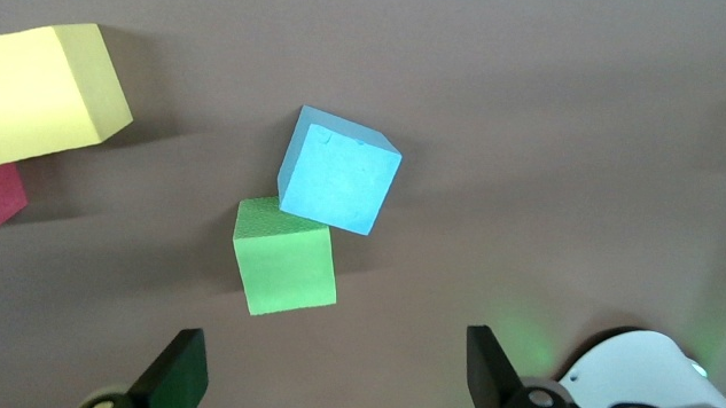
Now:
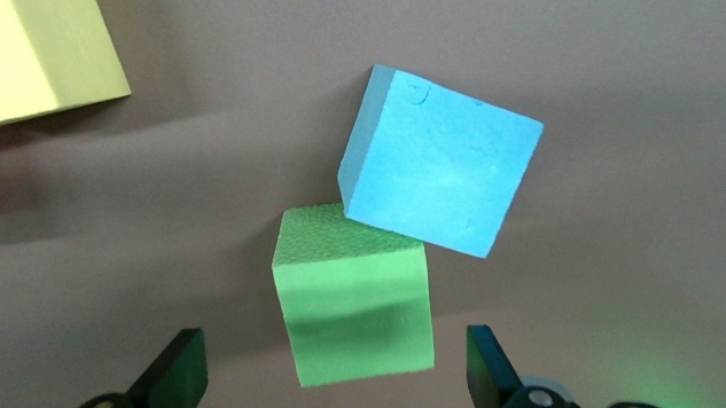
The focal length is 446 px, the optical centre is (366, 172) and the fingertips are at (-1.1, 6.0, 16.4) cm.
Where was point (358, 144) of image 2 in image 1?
[289, 162]
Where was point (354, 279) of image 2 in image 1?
[285, 248]
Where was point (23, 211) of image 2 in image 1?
[53, 199]
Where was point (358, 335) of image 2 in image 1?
[287, 282]
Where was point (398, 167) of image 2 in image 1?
[312, 180]
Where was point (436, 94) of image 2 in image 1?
[335, 138]
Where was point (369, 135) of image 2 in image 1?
[295, 160]
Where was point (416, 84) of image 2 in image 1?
[323, 132]
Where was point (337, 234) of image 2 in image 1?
[275, 218]
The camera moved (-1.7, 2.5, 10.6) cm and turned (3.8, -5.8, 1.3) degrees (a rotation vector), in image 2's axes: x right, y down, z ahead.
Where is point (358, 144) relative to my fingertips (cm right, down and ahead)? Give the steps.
In image 1: (289, 162)
Lens distortion: small
Corrected for the turn = (289, 162) rotated by (-3.8, 5.8, -1.3) degrees = (335, 193)
Disparity in y = 193 − 144 = 49 px
Pixels from centre = 193 − 172 = 21 px
Depth = (focal length × move down − pixels from centre × move ahead) / disparity = (446 × 2.5 − 21 × 10.6) / 49 = (1115 − 222.6) / 49 = 892.4 / 49 = 18.2 cm
Right of the camera = (x − centre x) × depth / focal length = (358 − 366) × 18.2 / 446 = -0.3 cm
Down from the camera = (y − centre y) × depth / focal length = (144 − 172) × 18.2 / 446 = -1.1 cm
From the fingertips = (right, down, depth) − fingertips = (-0.3, -1.1, 18.2) − (-1.1, 6.0, 16.4) = (0.8, -7.1, 1.8) cm
Between the fingers? no
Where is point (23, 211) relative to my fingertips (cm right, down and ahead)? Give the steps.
In image 1: (53, 199)
Lens distortion: small
Corrected for the turn = (53, 199) rotated by (-3.8, 5.8, -1.3) degrees = (115, 232)
Disparity in x = 115 − 23 = 92 px
Pixels from centre = 115 − 366 = -251 px
Depth = (focal length × move right − pixels from centre × move ahead) / disparity = (446 × (-1.7) − (-251) × 10.6) / 92 = (-758.2 − (-2660.6)) / 92 = 1902.4 / 92 = 20.7 cm
Right of the camera ≈ -16.1 cm
Down from the camera ≈ 1.8 cm
From the fingertips = (right, down, depth) − fingertips = (-16.1, 1.8, 20.7) − (-1.1, 6.0, 16.4) = (-15.0, -4.2, 4.3) cm
Between the fingers? no
